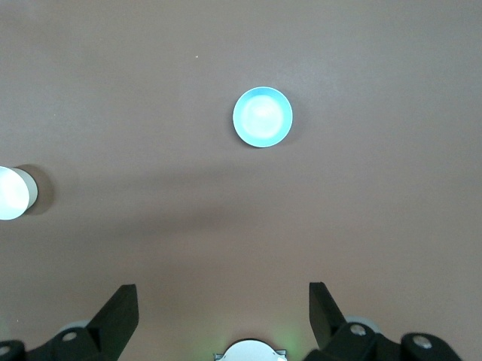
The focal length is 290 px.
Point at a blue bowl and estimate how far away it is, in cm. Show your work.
Pixel: (262, 116)
Opposite edges: (249, 90), (276, 144)
Apparent size = √((276 − 249)² + (144 − 90)²) = 60 px
True size ≈ 12.3 cm
Distance = focal length × true size / apparent size = 290 × 12.3 / 60 = 59.5 cm
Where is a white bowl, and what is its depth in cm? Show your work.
Pixel: (11, 193)
Opposite edges: (19, 168), (19, 216)
Apparent size = 216 − 168 = 48 px
True size ≈ 10.3 cm
Distance = focal length × true size / apparent size = 290 × 10.3 / 48 = 62.2 cm
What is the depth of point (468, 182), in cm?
64.3
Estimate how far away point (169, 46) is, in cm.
60.3
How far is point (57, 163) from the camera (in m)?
0.658
